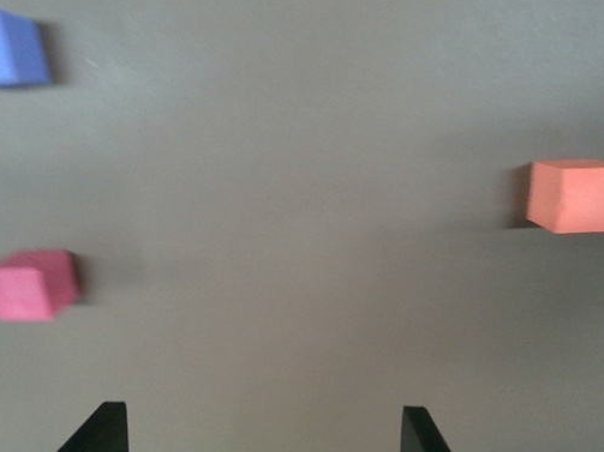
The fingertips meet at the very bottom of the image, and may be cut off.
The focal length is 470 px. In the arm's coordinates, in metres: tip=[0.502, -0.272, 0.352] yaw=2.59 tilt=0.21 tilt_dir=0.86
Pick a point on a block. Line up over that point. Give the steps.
Block: at (574, 197)
Where the gripper would land: (295, 218)
Gap right in the picture: about 0.263 m
Gap up in the picture: about 0.031 m
Picture right, in the arm's axes = (cos(yaw), sin(yaw)) = (cos(2.59), sin(2.59)) = (-0.852, 0.524)
Picture up, in the arm's axes = (-sin(yaw), cos(yaw)) = (-0.524, -0.852)
Move = gap right * picture right + gap up * picture up = 0.263 * (-0.852, 0.524) + 0.031 * (-0.524, -0.852) = (-0.240, 0.111) m
Target = tip + move = (0.502, -0.272) + (-0.240, 0.111) = (0.262, -0.161) m
Distance to move = sqrt((-0.240)^2 + 0.111^2) = 0.264 m
Lined up before moving (within 0.02 m)? 0.264 >= 0.02, so no
